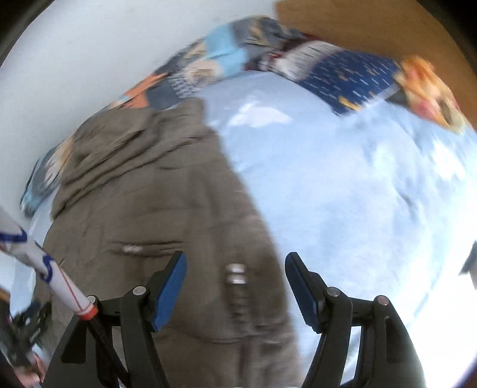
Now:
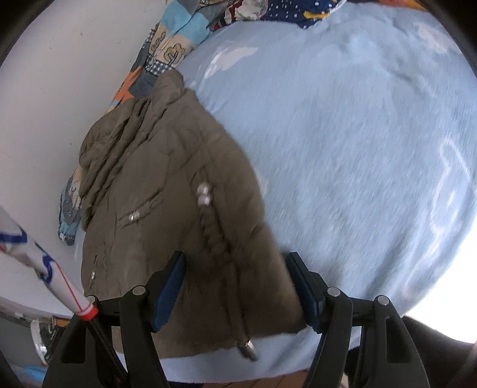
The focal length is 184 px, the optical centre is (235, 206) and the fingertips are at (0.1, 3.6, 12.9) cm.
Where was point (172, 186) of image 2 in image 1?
[194, 245]
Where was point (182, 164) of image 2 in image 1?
[209, 225]
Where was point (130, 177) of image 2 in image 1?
[131, 199]
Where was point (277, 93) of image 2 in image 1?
[303, 182]
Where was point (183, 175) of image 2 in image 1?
[210, 237]
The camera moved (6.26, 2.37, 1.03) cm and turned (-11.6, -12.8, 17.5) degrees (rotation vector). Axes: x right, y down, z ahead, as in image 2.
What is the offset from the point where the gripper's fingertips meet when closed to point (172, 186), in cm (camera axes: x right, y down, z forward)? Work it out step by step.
In image 1: (194, 245)
Lens distortion: small
With the camera's turn undone = (194, 245) rotated by (11.6, 12.8, -17.5) degrees = (243, 211)
Shift in x = 243 - 172 = 71 px
Pixels from centre = 243 - 235 = 8 px
Depth = (focal length * move right - pixels from centre * move ahead) / shift = (184 * 6.26 - 8 * 1.03) / 71 = (1151.84 - 8.24) / 71 = 1143.6 / 71 = 16.1 cm
Right of the camera: about -5.8 cm
Down from the camera: about -1.8 cm
From the fingertips = (right, down, depth) - fingertips = (-5.8, -1.8, 16.1) - (0.1, 3.6, 12.9) = (-5.9, -5.4, 3.2) cm
Would closing now pinch that exact spot? no
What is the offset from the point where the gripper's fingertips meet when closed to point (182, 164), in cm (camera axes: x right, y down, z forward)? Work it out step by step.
In image 1: (209, 225)
Lens distortion: small
With the camera's turn undone = (209, 225) rotated by (11.6, 12.8, -17.5) degrees = (251, 189)
Shift in x = 251 - 182 = 69 px
Pixels from centre = 251 - 235 = 16 px
Depth = (focal length * move right - pixels from centre * move ahead) / shift = (184 * 6.26 - 16 * 1.03) / 69 = (1151.84 - 16.48) / 69 = 1135.36 / 69 = 16.5 cm
Right of the camera: about -5.0 cm
Down from the camera: about -3.9 cm
From the fingertips = (right, down, depth) - fingertips = (-5.0, -3.9, 16.5) - (0.1, 3.6, 12.9) = (-5.1, -7.5, 3.6) cm
Would closing now pinch that exact spot? no
